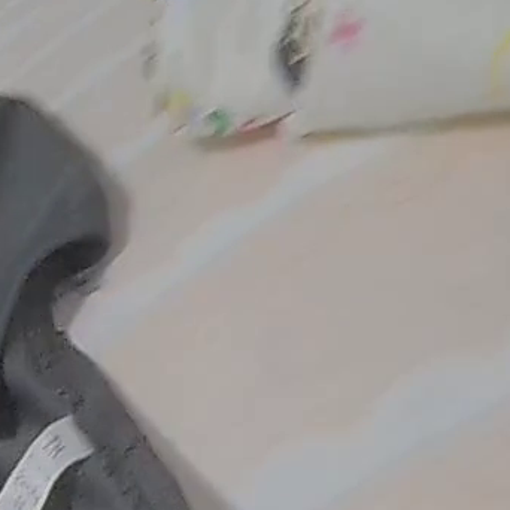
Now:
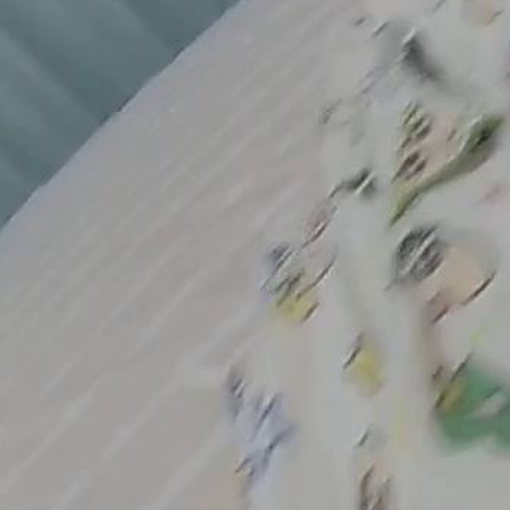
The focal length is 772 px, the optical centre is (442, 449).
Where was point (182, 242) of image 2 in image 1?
out of view
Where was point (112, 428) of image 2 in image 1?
[38, 43]
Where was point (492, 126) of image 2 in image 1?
out of view
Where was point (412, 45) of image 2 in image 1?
out of view
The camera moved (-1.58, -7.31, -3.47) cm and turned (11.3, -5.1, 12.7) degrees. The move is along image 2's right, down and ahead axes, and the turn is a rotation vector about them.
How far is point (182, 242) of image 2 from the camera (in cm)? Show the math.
Same point in image 1: out of view, so can't triangulate
Estimated depth ~ 50.0 cm
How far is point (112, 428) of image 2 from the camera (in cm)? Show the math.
Same point in image 1: (38, 43)
Lens distortion: too large to triangulate
Estimated depth ~ 40.2 cm
